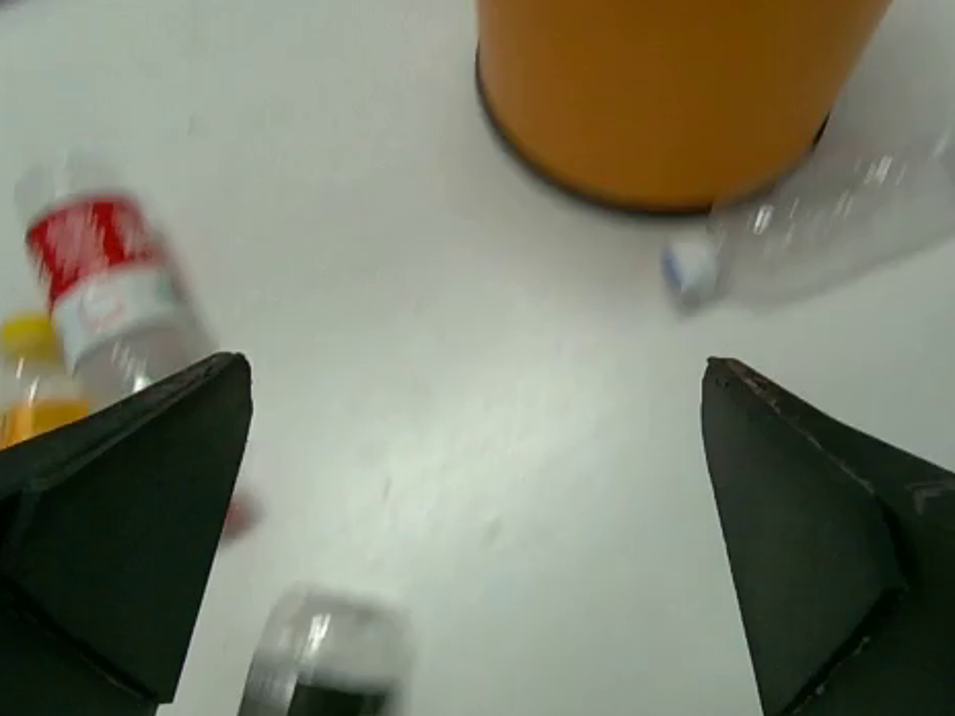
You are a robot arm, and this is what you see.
Question: Someone sees this photo reflected in a mirror. Which half, right or left, should they look at to find the red-labelled bottle located at [105, 276]?
Answer: right

Question: When the dark bottle located at [322, 688] is pulled away from the red-labelled bottle located at [105, 276], which side of the dark bottle located at [322, 688] goes first, left or right?
Answer: right

Question: Suppose a tracker confused the two and placed the yellow-orange bottle located at [23, 389] at the dark bottle located at [322, 688]'s location. In the image, is its error toward the left or right?
Answer: right

